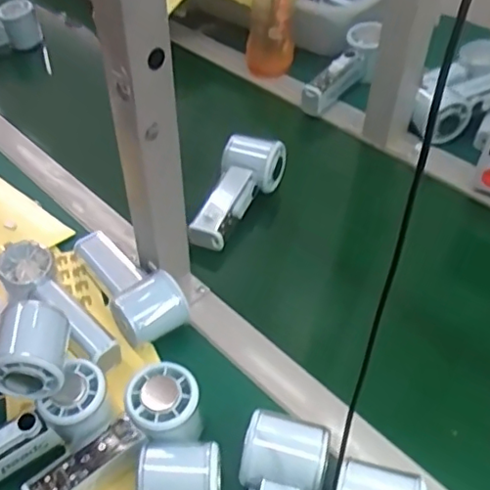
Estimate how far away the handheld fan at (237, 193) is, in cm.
64.9
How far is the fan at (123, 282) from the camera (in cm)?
57.4
